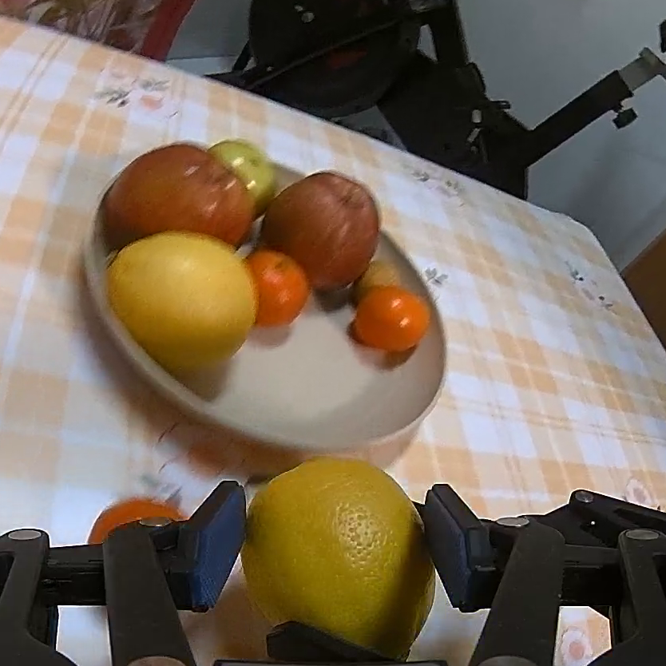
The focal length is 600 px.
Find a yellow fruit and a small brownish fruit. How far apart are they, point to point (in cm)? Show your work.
Yellow fruit: pixel (333, 551), depth ~ 14.1 cm
Small brownish fruit: pixel (324, 219), depth ~ 29.4 cm
Gap across the image ~ 11.6 cm
Depth gap = 29.4 - 14.1 = 15.3 cm
Distance = sqrt(gap across the image**2 + depth gap**2) = sqrt(11.6**2 + 15.3**2) = 19.2 cm
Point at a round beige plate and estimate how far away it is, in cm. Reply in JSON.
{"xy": [302, 388], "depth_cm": 28.6}
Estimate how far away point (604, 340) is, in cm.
50.1
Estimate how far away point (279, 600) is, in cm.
14.1
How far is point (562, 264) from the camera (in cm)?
55.6
